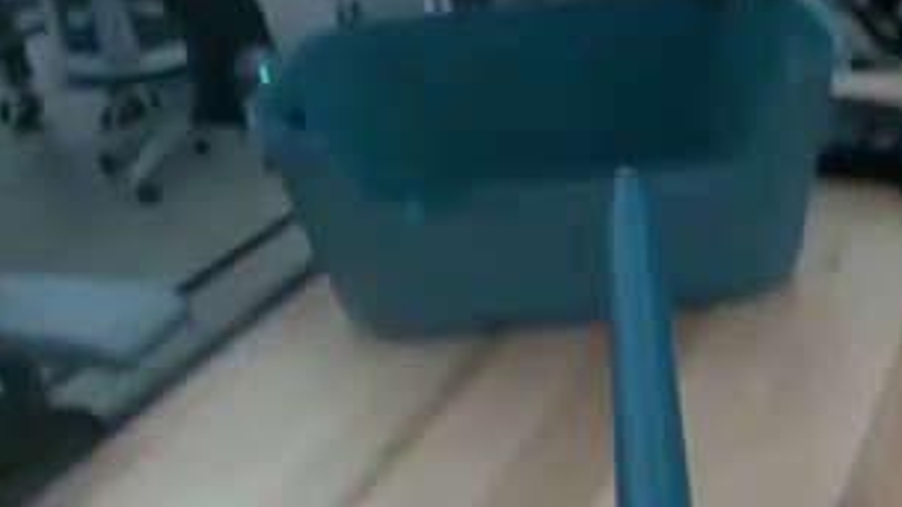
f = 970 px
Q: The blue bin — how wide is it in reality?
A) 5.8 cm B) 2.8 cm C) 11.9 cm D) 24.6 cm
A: D
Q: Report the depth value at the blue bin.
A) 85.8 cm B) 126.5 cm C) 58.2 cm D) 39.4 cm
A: C
